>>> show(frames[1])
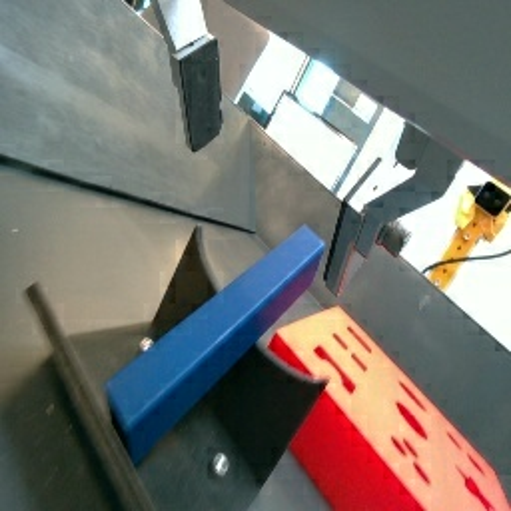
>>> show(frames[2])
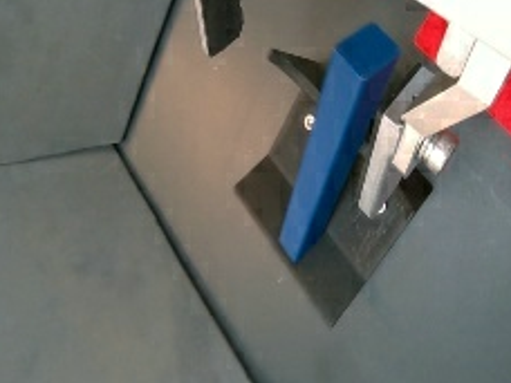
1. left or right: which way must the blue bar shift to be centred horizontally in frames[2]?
left
